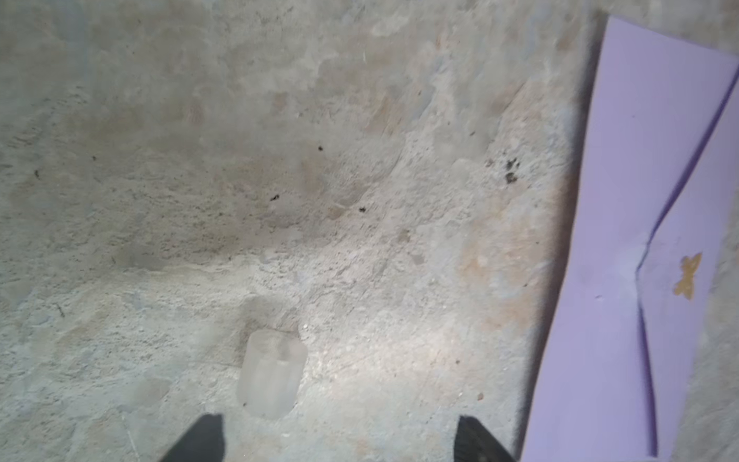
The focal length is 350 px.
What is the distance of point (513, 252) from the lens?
0.187 meters

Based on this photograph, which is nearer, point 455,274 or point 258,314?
point 258,314

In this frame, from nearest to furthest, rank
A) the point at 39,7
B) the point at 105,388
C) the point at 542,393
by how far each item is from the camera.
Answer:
the point at 39,7, the point at 105,388, the point at 542,393

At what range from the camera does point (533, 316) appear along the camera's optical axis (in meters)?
0.197

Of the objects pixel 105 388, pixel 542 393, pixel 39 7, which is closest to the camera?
pixel 39 7

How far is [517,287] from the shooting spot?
0.627ft

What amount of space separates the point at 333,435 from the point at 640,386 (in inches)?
7.22

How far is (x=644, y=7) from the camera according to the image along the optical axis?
0.614 feet

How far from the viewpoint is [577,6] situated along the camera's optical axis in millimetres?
177

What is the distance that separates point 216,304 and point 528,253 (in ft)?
0.507

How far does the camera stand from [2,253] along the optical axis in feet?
0.398

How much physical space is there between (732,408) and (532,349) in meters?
0.165

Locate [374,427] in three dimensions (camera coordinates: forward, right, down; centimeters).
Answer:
(18.0, 0.1, 9.4)

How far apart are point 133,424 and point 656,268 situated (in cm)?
27.6

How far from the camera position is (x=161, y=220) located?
13.6 centimetres

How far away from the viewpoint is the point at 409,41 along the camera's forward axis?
0.156 metres

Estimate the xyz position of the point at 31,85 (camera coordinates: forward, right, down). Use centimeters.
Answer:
(11.7, -12.5, -5.0)

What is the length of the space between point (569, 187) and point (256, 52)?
0.536 ft

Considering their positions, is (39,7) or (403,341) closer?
(39,7)

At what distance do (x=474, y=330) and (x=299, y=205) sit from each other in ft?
0.358

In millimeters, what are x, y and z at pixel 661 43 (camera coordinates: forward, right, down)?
(192, 145, -88)

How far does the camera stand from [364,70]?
15.2 centimetres

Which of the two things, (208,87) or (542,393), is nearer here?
(208,87)
